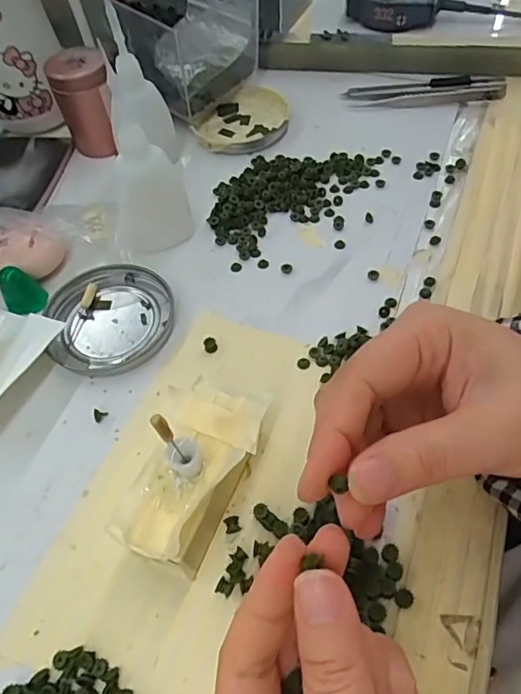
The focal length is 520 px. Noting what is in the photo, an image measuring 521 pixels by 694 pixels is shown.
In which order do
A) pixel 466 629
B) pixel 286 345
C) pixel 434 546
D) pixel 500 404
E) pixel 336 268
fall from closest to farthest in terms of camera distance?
pixel 500 404, pixel 466 629, pixel 434 546, pixel 286 345, pixel 336 268

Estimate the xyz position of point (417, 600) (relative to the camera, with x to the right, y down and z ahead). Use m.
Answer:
(0.069, 0.111, 0.223)

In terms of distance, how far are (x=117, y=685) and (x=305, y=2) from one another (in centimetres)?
57.7

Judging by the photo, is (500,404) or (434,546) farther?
(434,546)

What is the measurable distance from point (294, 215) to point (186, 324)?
11.4 cm

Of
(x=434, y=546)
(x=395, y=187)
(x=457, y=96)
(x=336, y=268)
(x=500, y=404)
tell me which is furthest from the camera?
(x=457, y=96)

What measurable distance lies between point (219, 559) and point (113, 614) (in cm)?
5.1

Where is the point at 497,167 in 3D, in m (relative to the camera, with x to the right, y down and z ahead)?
(0.169, -0.128, 0.368)

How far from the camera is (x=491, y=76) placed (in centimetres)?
44.1

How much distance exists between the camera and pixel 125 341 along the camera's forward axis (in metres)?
0.317

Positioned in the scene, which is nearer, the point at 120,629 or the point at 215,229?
the point at 120,629

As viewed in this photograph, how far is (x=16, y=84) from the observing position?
40.8cm

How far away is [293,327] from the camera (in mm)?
313

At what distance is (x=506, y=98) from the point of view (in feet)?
1.368

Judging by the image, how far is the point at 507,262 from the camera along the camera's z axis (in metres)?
0.321

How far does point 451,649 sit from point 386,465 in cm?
10.8

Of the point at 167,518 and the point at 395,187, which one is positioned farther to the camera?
the point at 395,187

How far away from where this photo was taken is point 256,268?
344 millimetres

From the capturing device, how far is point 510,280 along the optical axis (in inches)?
12.34

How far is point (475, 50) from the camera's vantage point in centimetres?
42.6

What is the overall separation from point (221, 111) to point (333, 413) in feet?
1.179

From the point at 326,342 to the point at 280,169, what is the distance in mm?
156

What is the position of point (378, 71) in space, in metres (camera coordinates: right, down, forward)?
(0.103, -0.239, 0.454)
